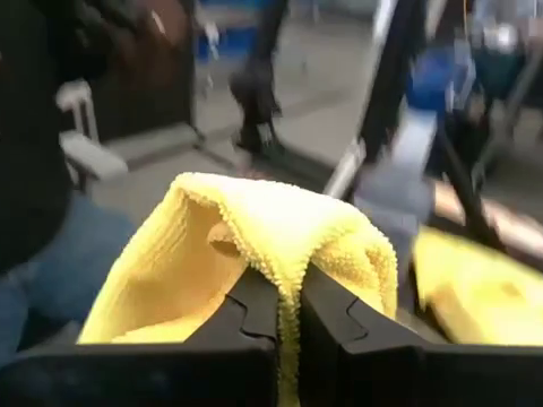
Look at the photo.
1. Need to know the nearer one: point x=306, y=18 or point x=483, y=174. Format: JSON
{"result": "point x=483, y=174"}
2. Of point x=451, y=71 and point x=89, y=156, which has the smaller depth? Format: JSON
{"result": "point x=451, y=71"}
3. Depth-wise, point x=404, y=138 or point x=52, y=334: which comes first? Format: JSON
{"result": "point x=404, y=138"}
